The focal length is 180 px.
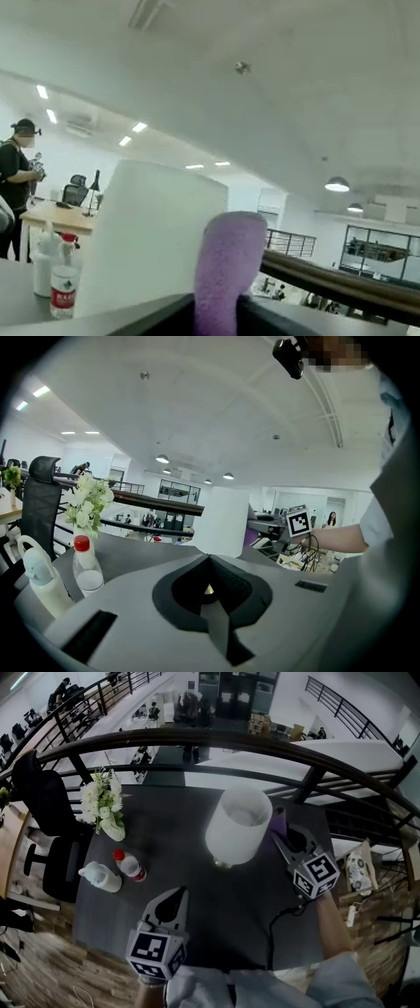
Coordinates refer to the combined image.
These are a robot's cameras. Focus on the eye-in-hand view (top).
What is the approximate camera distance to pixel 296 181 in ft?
15.15

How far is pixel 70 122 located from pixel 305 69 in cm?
701.2

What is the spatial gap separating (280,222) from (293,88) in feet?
12.32

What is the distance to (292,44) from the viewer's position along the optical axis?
2237 mm

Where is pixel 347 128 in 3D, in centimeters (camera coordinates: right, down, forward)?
(270.6, -89.8, 310.6)

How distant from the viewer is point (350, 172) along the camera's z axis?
4.21 m

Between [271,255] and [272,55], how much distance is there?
2.91 meters

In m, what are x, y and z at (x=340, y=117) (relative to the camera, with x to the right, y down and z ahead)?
(2.418, -1.043, 2.976)

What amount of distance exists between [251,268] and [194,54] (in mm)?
3290

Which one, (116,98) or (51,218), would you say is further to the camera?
(116,98)

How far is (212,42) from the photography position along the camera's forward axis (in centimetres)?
259.3

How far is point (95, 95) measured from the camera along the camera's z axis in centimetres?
212.9

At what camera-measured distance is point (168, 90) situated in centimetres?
268.0

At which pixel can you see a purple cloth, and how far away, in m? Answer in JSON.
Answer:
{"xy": [225, 275], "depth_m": 0.086}

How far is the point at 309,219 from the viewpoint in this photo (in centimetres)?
598.0

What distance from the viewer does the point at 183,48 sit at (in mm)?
2672

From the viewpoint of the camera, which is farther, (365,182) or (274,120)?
(365,182)
